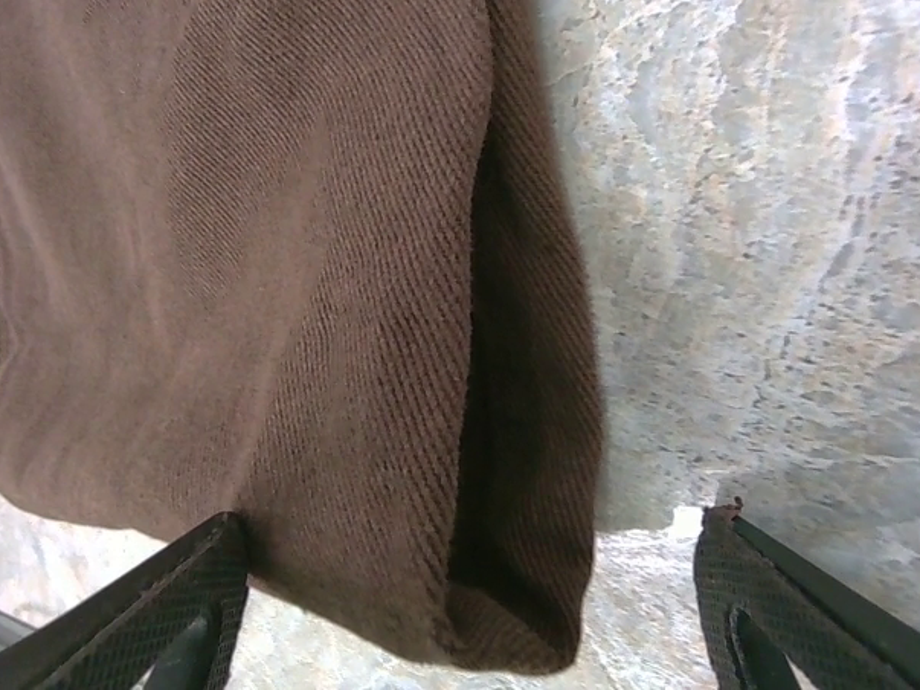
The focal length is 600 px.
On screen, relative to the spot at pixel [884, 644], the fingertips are higher.
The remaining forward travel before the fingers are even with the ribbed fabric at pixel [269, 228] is 5.1 centimeters.
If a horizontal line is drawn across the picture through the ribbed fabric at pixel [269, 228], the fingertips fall below it.
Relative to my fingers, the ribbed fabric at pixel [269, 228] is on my left.
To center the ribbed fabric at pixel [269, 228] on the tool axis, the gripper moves 4.2 centimeters left and 3.6 centimeters up.
